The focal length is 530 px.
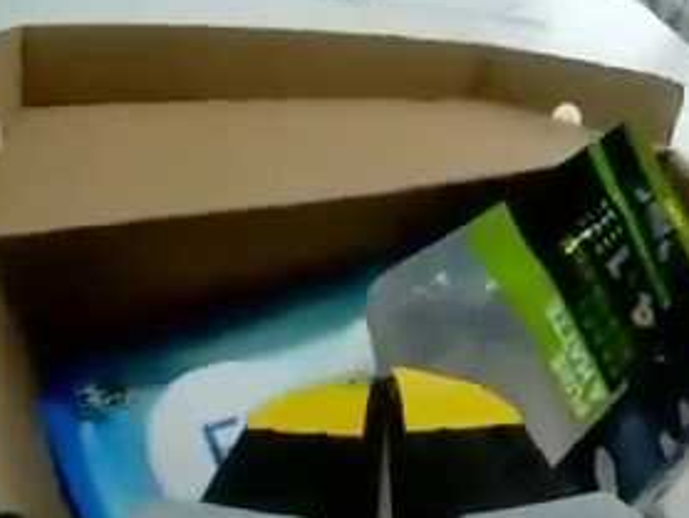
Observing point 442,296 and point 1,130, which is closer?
point 442,296

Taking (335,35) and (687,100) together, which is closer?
(335,35)

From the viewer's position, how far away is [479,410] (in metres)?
0.091

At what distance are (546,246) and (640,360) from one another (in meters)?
0.059

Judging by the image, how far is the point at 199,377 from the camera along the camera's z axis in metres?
0.152

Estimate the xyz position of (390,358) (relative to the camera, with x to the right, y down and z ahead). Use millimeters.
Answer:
(11, 25, 128)

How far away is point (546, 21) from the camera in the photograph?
544 millimetres

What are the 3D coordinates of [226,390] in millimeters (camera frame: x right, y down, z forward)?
(-35, 40, 151)

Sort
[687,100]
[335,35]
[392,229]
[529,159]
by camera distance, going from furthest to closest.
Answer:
[687,100] → [335,35] → [529,159] → [392,229]

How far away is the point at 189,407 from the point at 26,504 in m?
0.068

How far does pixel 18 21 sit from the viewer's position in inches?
10.95

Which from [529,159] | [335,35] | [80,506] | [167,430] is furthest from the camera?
[335,35]

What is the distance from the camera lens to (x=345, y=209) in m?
0.148

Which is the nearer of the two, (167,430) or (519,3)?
(167,430)

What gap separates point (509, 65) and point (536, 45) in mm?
204

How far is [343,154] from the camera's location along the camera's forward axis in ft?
0.605

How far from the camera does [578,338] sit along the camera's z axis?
150 mm

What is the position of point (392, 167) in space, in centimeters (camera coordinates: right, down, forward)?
(1.6, -3.0, 17.1)

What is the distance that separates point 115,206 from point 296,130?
0.109 m

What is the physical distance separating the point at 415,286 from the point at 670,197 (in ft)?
0.374

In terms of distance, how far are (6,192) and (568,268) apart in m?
0.171

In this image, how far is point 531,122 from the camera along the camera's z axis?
27.2 centimetres

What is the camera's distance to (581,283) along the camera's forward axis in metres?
0.161
